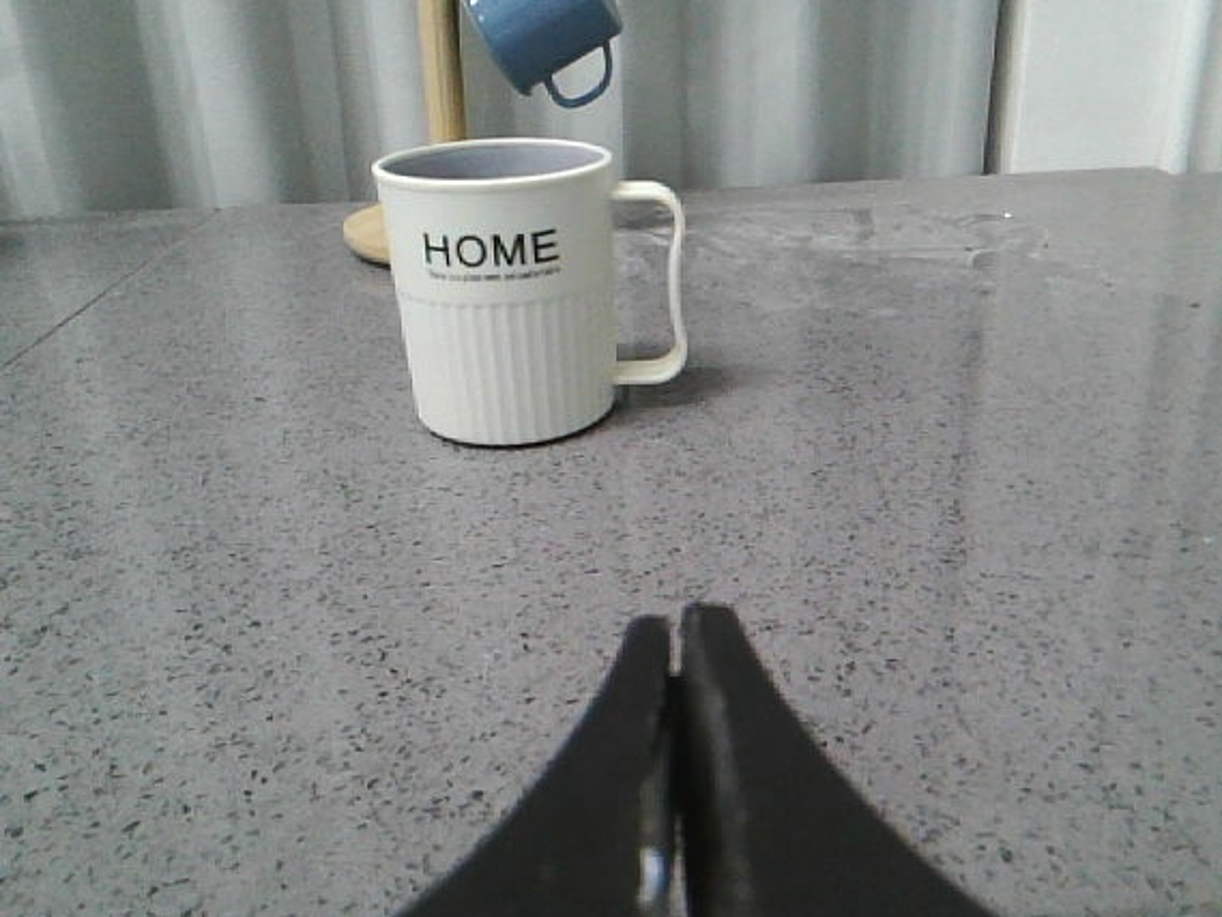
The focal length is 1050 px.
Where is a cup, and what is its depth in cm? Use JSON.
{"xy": [499, 224], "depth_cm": 34.6}
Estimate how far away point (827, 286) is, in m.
0.55
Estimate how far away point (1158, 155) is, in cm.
79.2
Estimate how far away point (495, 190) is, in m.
0.34
